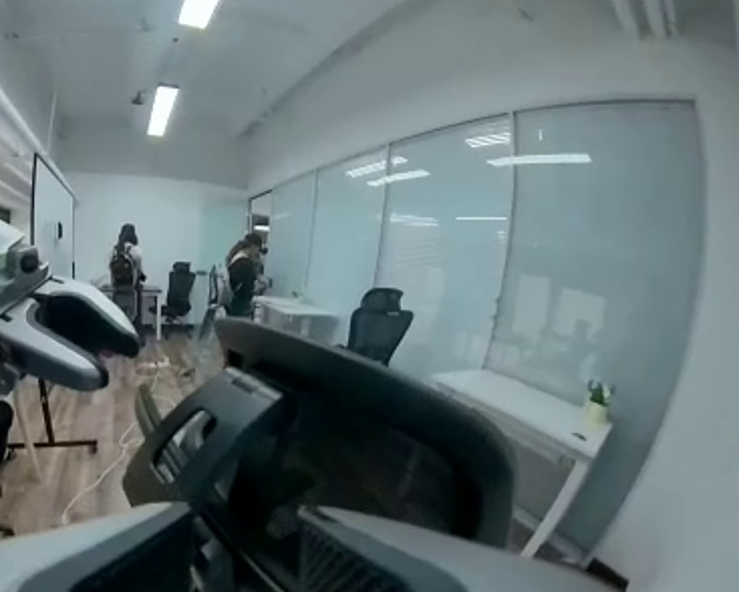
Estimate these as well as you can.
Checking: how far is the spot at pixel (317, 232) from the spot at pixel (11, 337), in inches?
roughly 132 inches

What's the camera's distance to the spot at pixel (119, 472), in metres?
roughly 1.06 metres

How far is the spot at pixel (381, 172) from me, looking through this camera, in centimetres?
roughly 275 centimetres

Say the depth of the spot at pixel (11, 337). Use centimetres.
roughly 11 centimetres

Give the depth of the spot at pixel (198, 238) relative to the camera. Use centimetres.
roughly 412 centimetres

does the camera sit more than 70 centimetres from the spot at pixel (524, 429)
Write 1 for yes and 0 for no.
1

